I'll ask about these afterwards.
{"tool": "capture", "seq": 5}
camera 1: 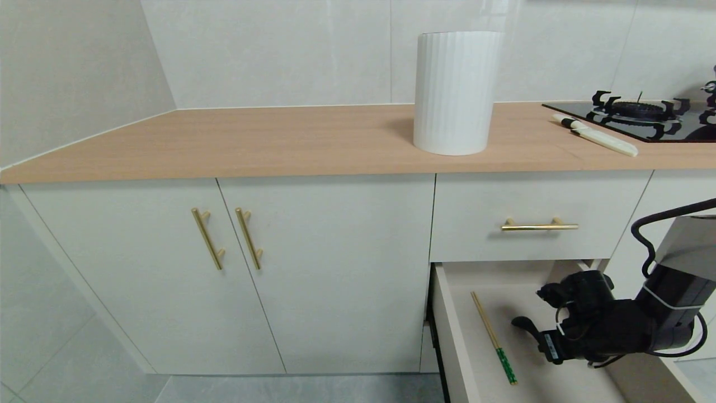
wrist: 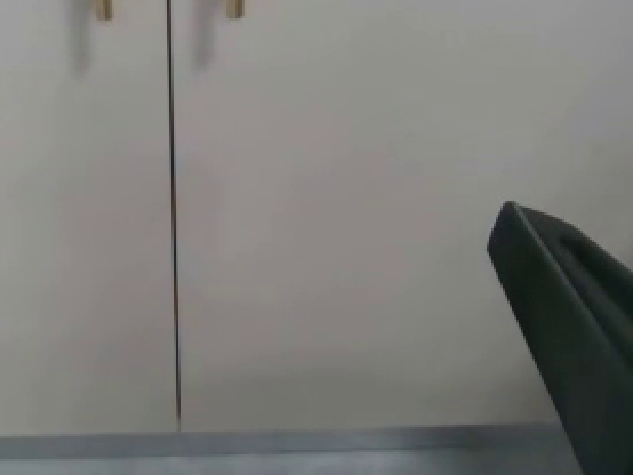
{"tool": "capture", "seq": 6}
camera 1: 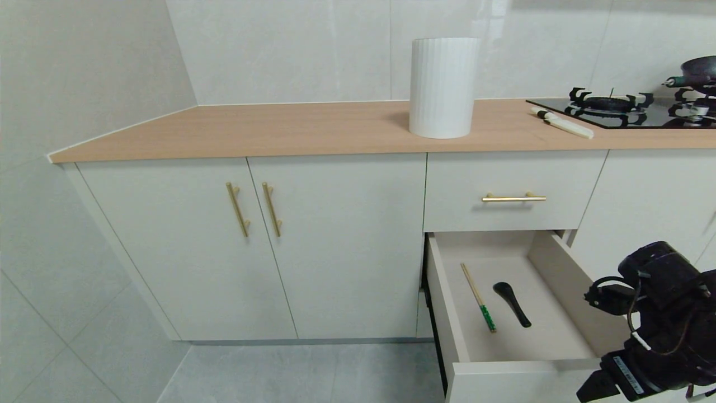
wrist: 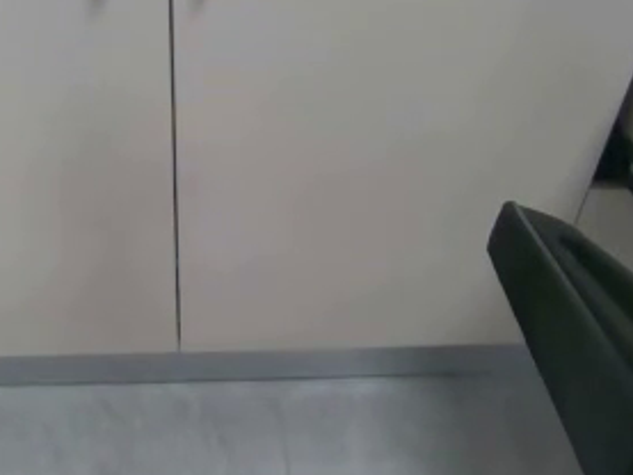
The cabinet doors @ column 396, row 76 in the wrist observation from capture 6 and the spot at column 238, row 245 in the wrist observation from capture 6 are two hundred twenty-five millimetres apart.
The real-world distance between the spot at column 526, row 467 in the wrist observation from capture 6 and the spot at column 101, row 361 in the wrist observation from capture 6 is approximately five hundred eighteen millimetres.
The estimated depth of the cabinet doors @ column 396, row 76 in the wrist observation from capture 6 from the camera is six hundred sixty-seven millimetres.
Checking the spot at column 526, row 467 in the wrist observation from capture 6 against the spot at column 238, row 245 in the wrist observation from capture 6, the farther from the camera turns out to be the spot at column 526, row 467 in the wrist observation from capture 6.
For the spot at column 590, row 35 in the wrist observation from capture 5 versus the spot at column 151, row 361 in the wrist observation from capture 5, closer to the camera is the spot at column 590, row 35 in the wrist observation from capture 5.
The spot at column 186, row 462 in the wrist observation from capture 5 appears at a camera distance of eight hundred sixty-one millimetres.
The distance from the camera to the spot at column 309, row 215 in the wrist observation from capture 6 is seven hundred fifty-one millimetres.
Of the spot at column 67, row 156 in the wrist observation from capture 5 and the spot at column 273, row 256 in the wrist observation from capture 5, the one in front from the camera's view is the spot at column 67, row 156 in the wrist observation from capture 5.
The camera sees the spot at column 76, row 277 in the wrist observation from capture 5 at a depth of five hundred eighty-eight millimetres.
